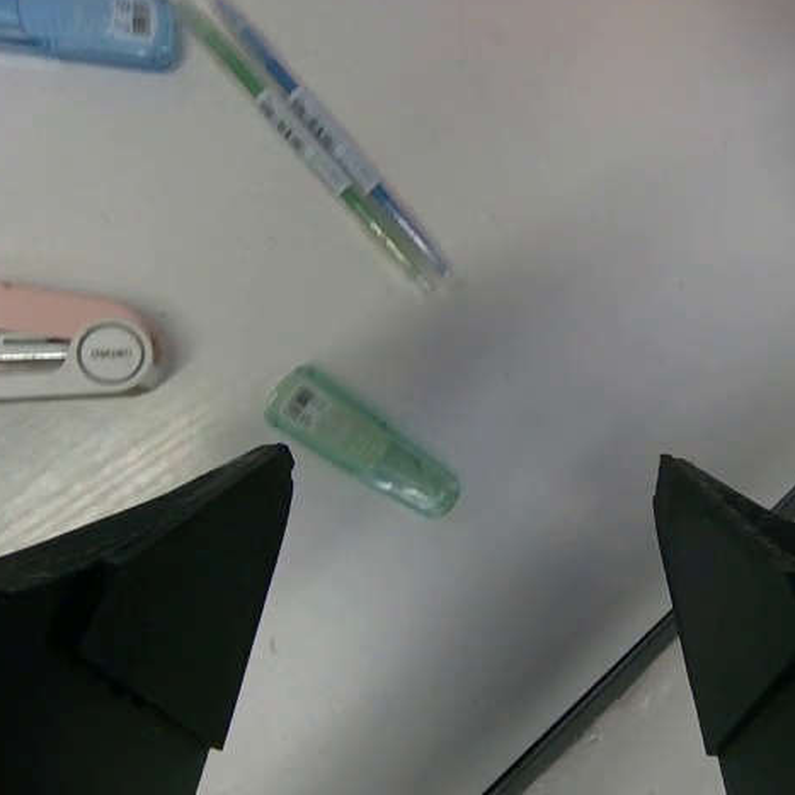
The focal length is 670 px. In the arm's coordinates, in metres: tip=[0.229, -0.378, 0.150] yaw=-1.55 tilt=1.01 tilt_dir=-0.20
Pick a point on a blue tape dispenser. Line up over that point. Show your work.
Blue tape dispenser: pixel (70, 21)
Going straight down, the gripper lands at: (380, 459)
Error right in the picture: about -0.115 m
Error up in the picture: about 0.155 m
Picture right, in the arm's axes = (cos(yaw), sin(yaw)) = (cos(-1.55), sin(-1.55)) = (0.021, -1.000)
Picture up, in the arm's axes = (-sin(yaw), cos(yaw)) = (1.000, 0.021)
Move = error right * picture right + error up * picture up = -0.115 * (0.021, -1.000) + 0.155 * (1.000, 0.021) = (0.153, 0.118) m
Goal = tip + move = (0.229, -0.378) + (0.153, 0.118) = (0.382, -0.260) m
Length of the move = sqrt(0.153^2 + 0.118^2) = 0.193 m
Lined up before moving (within 0.02 m)? 0.193 >= 0.02, so no
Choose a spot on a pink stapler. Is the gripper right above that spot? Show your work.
Pink stapler: pixel (24, 343)
Going straight down, the gripper lands at: (380, 459)
Error right in the picture: about -0.121 m
Error up in the picture: about 0.039 m
Picture right, in the arm's axes = (cos(yaw), sin(yaw)) = (cos(-1.55), sin(-1.55)) = (0.021, -1.000)
Picture up, in the arm's axes = (-sin(yaw), cos(yaw)) = (1.000, 0.021)
Move = error right * picture right + error up * picture up = -0.121 * (0.021, -1.000) + 0.039 * (1.000, 0.021) = (0.036, 0.122) m
Goal = tip + move = (0.229, -0.378) + (0.036, 0.122) = (0.265, -0.256) m
Length of the move = sqrt(0.036^2 + 0.122^2) = 0.127 m
Lined up (within 0.02 m)? 0.127 >= 0.02, so no
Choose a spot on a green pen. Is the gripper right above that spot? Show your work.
Green pen: pixel (274, 106)
Going straight down, the gripper lands at: (380, 459)
Error right in the picture: about -0.045 m
Error up in the picture: about 0.141 m
Picture right, in the arm's axes = (cos(yaw), sin(yaw)) = (cos(-1.55), sin(-1.55)) = (0.021, -1.000)
Picture up, in the arm's axes = (-sin(yaw), cos(yaw)) = (1.000, 0.021)
Move = error right * picture right + error up * picture up = -0.045 * (0.021, -1.000) + 0.141 * (1.000, 0.021) = (0.140, 0.048) m
Goal = tip + move = (0.229, -0.378) + (0.140, 0.048) = (0.369, -0.330) m
Length of the move = sqrt(0.140^2 + 0.048^2) = 0.148 m
Lined up (within 0.02 m)? 0.148 >= 0.02, so no
